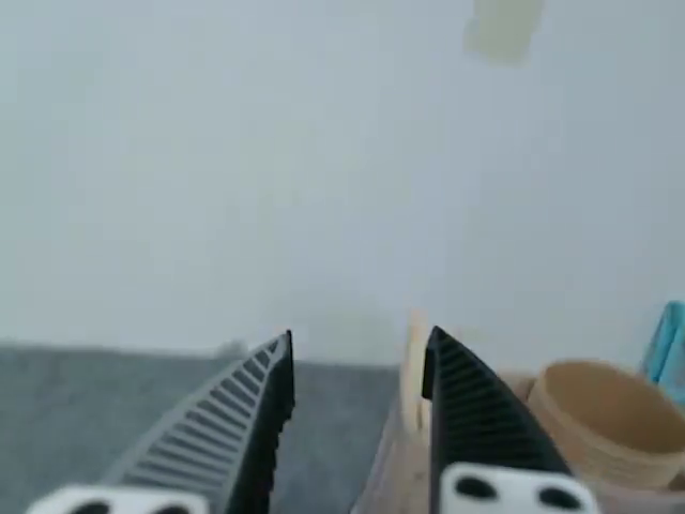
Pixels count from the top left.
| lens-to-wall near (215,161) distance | 41 cm. |
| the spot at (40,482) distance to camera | 31 cm. |
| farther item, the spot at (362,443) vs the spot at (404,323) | The spot at (404,323). |
